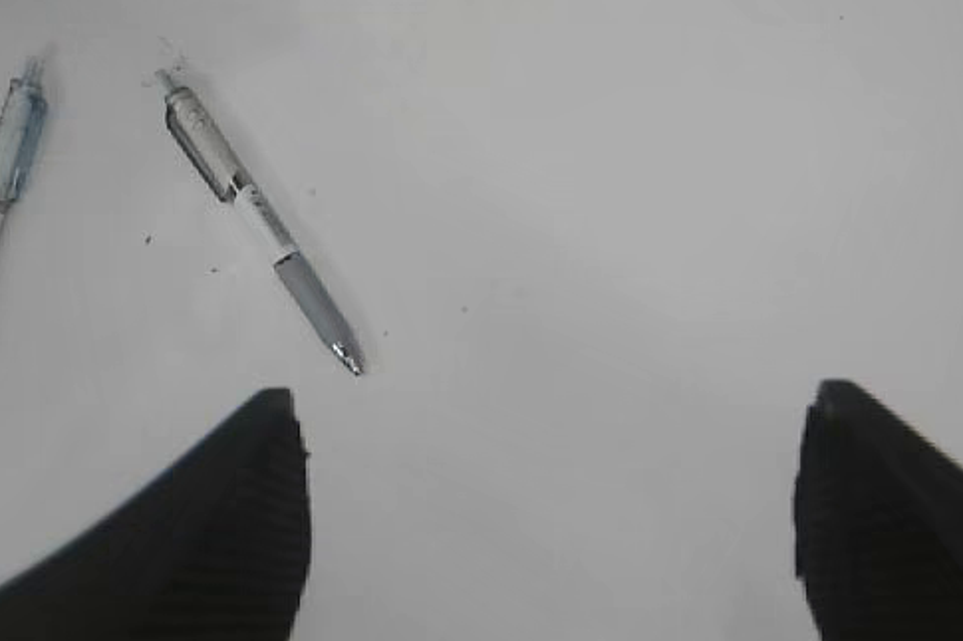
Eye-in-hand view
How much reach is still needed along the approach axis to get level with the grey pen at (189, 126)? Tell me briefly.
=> Roughly 28.1 centimetres ahead of the tips.
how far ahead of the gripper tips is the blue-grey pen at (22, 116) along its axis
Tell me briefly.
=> 28.6 centimetres forward.
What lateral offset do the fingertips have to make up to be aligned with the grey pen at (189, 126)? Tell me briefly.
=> 14.1 centimetres to the left.
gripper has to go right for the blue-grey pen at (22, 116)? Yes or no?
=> no
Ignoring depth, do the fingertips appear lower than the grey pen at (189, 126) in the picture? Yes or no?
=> Yes.
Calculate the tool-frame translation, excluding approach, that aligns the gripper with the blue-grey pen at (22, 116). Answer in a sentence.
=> It's 20.8 centimetres to the left and 5.8 centimetres down.
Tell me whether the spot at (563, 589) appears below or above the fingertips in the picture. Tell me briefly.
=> The spot at (563, 589) appears below the fingertips in the picture.
